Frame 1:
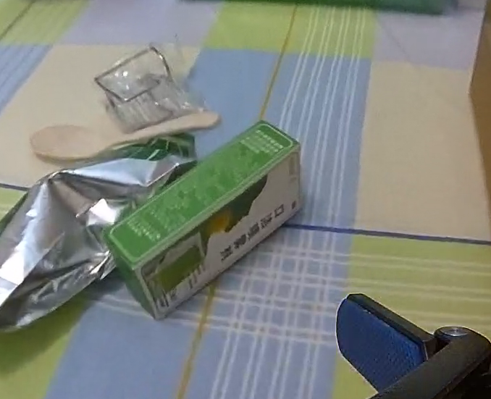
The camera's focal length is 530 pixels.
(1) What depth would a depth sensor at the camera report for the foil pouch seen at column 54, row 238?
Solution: 29.1cm
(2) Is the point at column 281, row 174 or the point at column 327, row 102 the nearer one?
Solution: the point at column 281, row 174
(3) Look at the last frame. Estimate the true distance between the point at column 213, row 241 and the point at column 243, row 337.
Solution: 5.5cm
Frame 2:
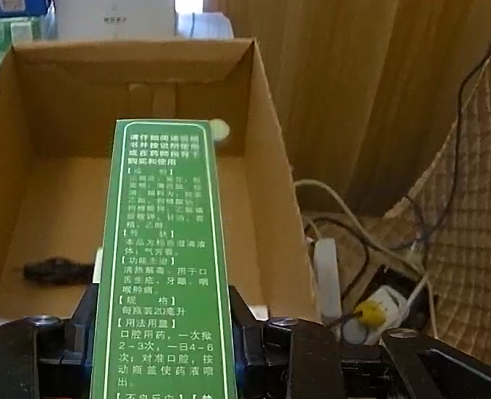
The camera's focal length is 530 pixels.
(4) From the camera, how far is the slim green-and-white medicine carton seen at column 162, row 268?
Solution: 11.1cm
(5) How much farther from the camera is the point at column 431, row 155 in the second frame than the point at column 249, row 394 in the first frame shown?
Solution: 74.5cm
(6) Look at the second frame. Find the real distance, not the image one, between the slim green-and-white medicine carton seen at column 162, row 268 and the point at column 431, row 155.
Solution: 97.9cm
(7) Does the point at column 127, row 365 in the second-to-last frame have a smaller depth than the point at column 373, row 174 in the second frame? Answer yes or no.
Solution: yes
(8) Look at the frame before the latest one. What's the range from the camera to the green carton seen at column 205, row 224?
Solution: 27.6cm
